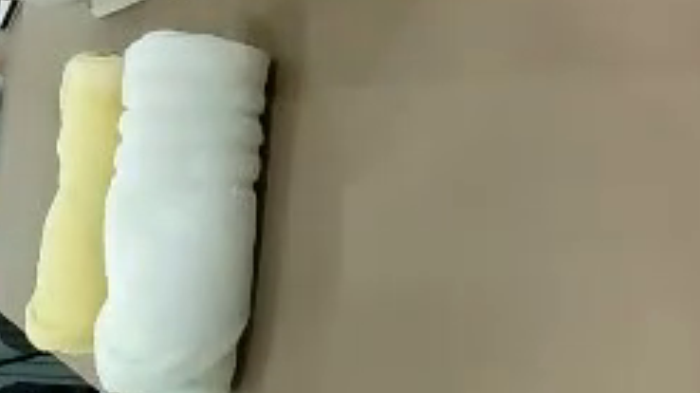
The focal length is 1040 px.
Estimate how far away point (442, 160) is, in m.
0.441
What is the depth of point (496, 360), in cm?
39.5
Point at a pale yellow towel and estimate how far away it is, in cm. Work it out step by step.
Pixel: (69, 274)
Opposite edges: (58, 352), (104, 54)
Apparent size = √((104 − 58)² + (352 − 54)²) = 302 px
True size ≈ 20.8 cm
Depth = focal length × true size ÷ apparent size = 1040 × 20.8 ÷ 302 = 71.6 cm
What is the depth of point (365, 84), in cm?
50.4
